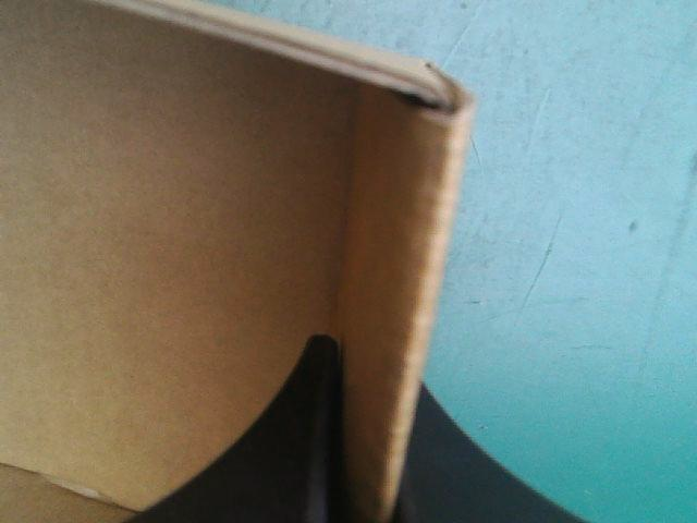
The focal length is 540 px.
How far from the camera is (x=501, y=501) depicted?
63 millimetres

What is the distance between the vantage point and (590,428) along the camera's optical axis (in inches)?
9.40

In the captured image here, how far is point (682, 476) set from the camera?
0.24 m

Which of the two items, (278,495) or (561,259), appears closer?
(278,495)

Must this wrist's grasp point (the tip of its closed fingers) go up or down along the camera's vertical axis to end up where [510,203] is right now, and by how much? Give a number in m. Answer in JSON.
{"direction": "up", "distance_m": 0.046}

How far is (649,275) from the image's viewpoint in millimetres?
232

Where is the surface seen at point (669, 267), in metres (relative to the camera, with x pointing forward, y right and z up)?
(0.233, 0.138, -0.013)

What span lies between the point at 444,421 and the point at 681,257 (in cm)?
19.5

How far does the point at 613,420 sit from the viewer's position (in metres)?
0.24

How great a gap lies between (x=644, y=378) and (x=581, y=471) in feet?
0.16

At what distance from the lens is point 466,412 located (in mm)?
234

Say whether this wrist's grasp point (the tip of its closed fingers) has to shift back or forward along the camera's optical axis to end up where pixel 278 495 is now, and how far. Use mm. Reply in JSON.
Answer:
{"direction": "back", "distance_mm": 58}

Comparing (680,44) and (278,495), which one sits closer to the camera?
(278,495)

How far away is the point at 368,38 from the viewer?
21.4 centimetres

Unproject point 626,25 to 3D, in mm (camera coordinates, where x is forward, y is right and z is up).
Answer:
(220, 113, 85)

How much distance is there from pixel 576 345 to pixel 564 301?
0.02 meters

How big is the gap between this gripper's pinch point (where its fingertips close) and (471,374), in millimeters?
125

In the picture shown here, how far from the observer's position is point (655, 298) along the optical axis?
23.4 centimetres

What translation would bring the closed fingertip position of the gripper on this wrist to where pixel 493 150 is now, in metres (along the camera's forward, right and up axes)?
(0.100, 0.059, 0.067)

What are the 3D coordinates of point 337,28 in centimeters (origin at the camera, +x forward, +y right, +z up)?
(21.4, -0.4, 8.2)

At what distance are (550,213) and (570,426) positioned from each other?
0.10m

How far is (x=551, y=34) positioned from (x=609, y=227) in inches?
3.27

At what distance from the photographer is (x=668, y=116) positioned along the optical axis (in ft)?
0.74
